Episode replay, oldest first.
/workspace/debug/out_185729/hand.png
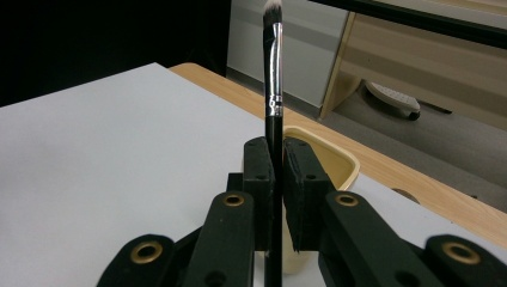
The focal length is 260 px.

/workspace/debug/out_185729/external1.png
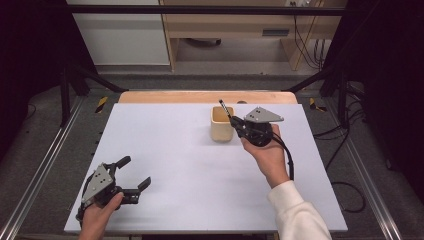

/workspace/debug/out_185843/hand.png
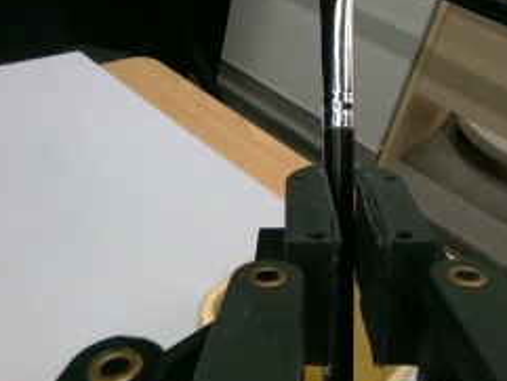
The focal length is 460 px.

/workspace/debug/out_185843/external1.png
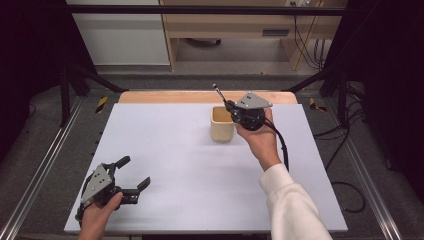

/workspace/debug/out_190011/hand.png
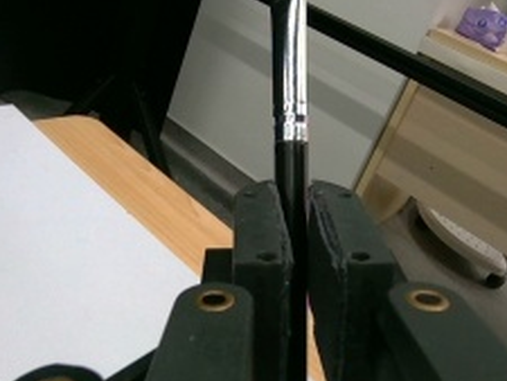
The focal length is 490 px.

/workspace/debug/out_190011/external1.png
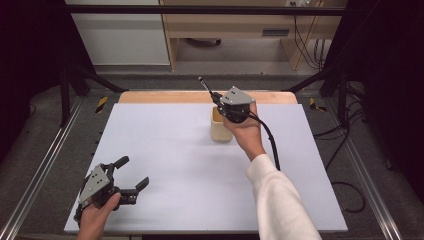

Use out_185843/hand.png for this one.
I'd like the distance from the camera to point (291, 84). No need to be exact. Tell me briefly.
Maybe 68 inches.
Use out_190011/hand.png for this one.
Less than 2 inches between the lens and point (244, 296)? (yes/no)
No.
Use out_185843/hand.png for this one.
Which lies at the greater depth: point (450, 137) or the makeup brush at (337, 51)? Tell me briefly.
Point (450, 137), I'd say.
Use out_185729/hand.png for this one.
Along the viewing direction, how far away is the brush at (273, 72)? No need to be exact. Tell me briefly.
That's 4 inches.
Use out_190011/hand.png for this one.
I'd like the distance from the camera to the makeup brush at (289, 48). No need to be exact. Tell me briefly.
The depth is 4 inches.
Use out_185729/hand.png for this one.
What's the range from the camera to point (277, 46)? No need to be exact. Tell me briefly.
I'd estimate 4 inches.
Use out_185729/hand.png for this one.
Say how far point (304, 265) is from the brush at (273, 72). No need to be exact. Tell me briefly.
About 9 inches.
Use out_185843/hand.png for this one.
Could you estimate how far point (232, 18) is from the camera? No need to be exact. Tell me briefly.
That's 70 inches.
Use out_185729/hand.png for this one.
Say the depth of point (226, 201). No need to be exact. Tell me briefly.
I'd estimate 3 inches.
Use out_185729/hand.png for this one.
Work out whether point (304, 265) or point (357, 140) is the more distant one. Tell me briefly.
Point (357, 140), it's more distant.
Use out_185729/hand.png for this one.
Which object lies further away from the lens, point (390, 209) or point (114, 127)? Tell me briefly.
point (114, 127)
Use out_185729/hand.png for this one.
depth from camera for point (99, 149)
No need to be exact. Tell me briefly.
The depth is 14 inches.
